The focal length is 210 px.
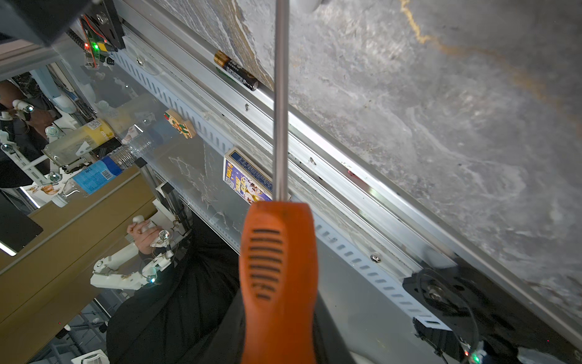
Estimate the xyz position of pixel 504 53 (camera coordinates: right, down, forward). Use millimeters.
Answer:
(83, -47, 88)

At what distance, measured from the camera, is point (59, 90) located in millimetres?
593

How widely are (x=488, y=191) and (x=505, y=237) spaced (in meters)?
0.034

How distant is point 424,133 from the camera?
0.123 meters

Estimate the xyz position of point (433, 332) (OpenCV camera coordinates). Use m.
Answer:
(0.161, 0.161, 0.256)

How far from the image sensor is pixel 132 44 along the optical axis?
23.4 centimetres

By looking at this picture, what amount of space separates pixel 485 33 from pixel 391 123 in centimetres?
5.0

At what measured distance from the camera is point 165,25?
185 millimetres

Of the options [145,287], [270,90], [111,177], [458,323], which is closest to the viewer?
[270,90]

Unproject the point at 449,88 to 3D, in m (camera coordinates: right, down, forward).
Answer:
(0.074, -0.041, 0.104)

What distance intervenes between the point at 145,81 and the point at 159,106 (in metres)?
0.038

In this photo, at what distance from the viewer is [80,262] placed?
1.817 m

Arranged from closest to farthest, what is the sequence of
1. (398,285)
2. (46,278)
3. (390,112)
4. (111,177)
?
(390,112) → (398,285) → (111,177) → (46,278)

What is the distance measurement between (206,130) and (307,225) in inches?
9.41

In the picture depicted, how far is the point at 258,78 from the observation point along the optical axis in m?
0.164

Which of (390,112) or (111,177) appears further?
(111,177)

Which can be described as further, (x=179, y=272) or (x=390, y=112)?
(x=179, y=272)

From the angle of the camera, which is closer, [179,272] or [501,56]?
[501,56]

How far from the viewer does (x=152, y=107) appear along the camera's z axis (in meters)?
0.321

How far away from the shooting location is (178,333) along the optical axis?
715 millimetres

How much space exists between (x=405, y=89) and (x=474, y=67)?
2.7 centimetres

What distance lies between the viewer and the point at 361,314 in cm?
34.9

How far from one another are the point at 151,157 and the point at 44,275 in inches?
90.93
